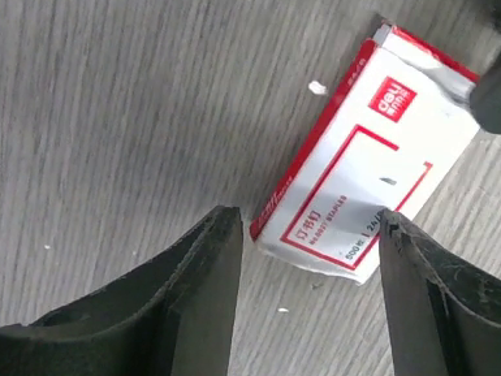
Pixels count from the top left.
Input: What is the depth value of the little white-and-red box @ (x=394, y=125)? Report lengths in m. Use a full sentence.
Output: The distance between the lens and the little white-and-red box @ (x=394, y=125) is 0.138 m.
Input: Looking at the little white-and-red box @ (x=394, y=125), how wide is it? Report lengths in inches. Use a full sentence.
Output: A gripper closing on the little white-and-red box @ (x=394, y=125) needs an opening of about 1.5 in.
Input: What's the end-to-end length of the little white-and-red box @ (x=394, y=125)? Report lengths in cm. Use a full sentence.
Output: The estimate for the length of the little white-and-red box @ (x=394, y=125) is 7.3 cm.
